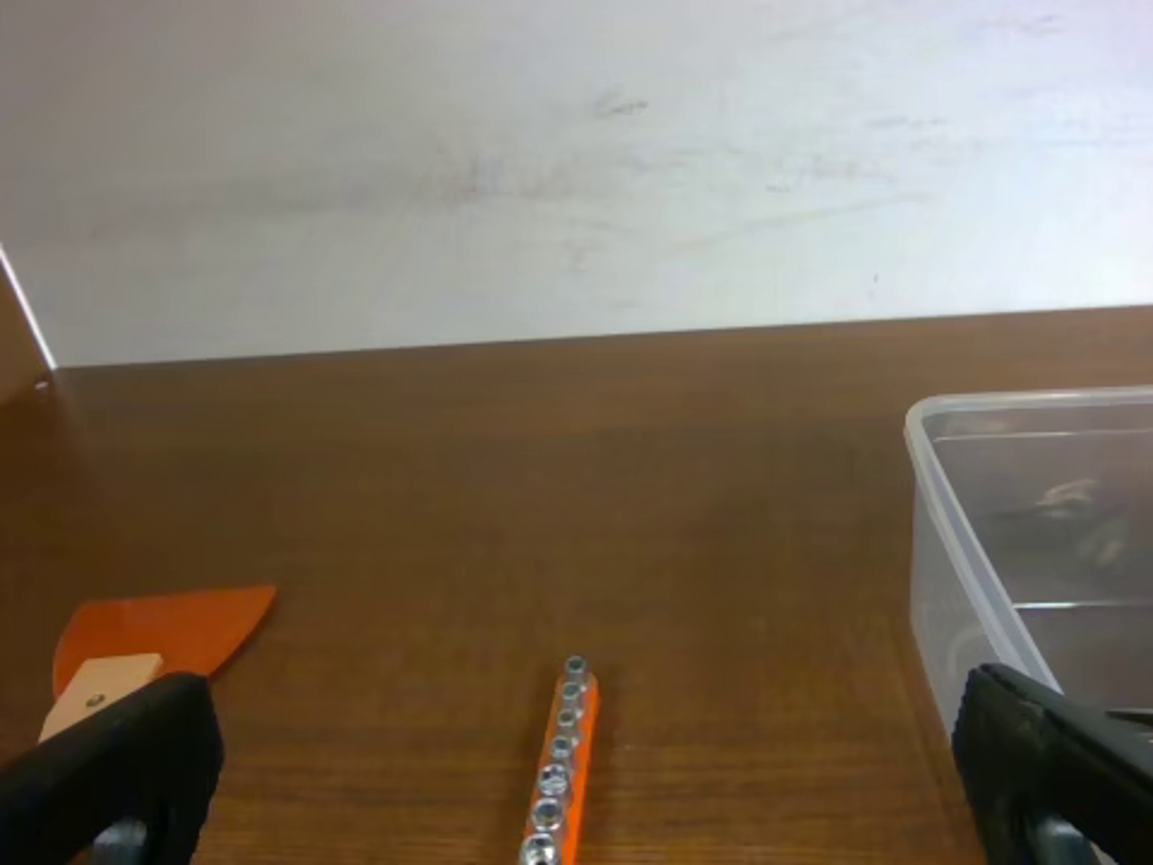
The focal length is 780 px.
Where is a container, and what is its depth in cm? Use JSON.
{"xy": [1137, 517], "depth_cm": 30.1}
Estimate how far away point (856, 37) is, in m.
0.510
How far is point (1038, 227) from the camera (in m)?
0.557
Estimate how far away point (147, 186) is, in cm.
59.4
